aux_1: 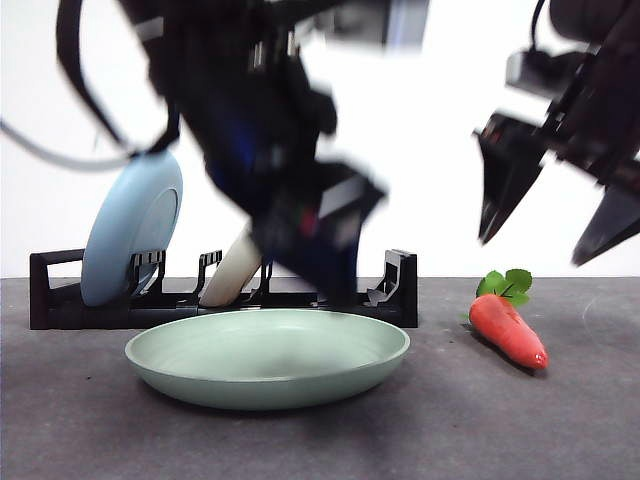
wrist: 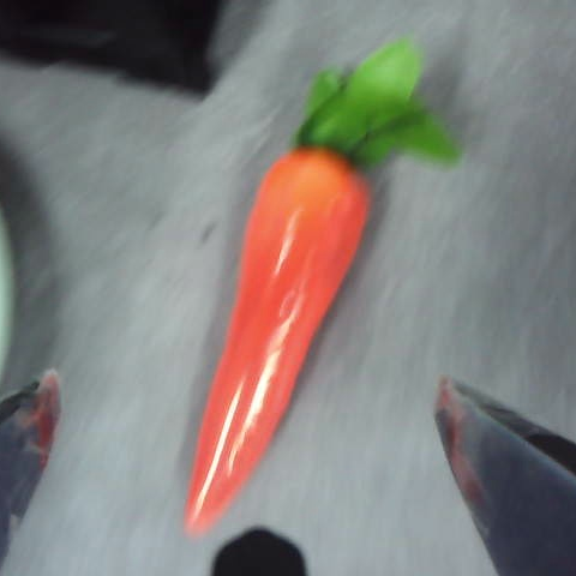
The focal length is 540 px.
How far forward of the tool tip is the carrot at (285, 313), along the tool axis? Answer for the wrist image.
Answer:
approx. 6.4cm
